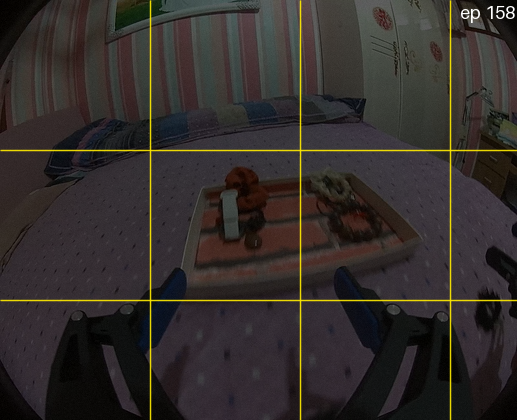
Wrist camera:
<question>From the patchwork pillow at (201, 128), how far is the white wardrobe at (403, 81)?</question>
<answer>approx 153.3 centimetres</answer>
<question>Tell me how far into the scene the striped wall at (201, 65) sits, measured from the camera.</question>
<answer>Approximately 123.4 centimetres.</answer>
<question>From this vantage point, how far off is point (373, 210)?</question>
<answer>Close to 33.6 centimetres.</answer>
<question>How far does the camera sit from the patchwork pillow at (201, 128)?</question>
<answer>Its depth is about 94.8 centimetres.</answer>
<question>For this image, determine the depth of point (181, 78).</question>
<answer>Depth: 125.9 centimetres.</answer>
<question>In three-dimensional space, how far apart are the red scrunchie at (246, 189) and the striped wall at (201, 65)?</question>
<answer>Roughly 149.8 centimetres in a straight line.</answer>
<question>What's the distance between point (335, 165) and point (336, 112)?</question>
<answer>Around 80.7 centimetres, point to point.</answer>
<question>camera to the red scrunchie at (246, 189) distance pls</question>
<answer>The depth is 37.2 centimetres.</answer>
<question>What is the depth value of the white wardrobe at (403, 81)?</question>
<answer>Somewhere near 97.1 centimetres.</answer>
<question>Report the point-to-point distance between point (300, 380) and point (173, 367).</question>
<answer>Around 12.1 centimetres.</answer>
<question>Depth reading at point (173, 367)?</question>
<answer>The camera is 13.7 centimetres from point (173, 367).</answer>
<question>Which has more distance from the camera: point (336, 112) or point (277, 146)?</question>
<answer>Point (336, 112) is deeper.</answer>
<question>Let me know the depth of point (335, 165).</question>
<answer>It's roughly 52.2 centimetres from the lens.</answer>
